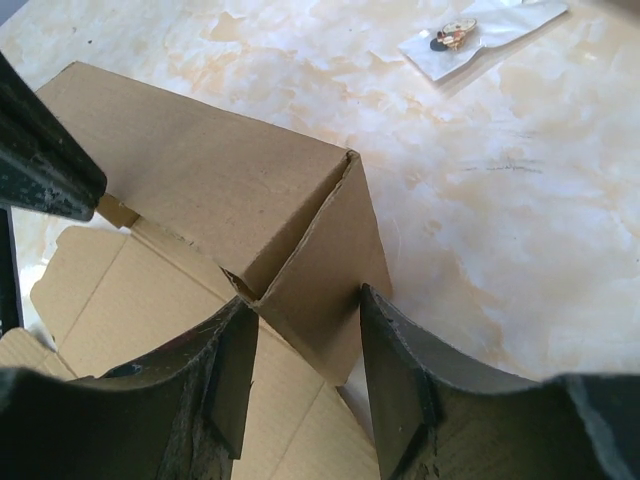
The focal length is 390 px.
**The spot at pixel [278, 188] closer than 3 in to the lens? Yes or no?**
no

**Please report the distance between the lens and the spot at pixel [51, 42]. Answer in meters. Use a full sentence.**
Seen from the camera, the spot at pixel [51, 42] lies at a depth of 0.424 m.

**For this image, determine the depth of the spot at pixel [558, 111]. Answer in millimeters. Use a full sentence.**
The distance from the camera to the spot at pixel [558, 111] is 187 mm.

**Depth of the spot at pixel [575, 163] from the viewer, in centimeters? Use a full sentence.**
The spot at pixel [575, 163] sits 17.6 cm from the camera.

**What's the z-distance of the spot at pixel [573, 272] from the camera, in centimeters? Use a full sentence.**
The estimated depth of the spot at pixel [573, 272] from the camera is 16.1 cm.

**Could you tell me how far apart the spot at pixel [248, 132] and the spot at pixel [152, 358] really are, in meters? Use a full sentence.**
The straight-line distance between the spot at pixel [248, 132] and the spot at pixel [152, 358] is 0.076 m.

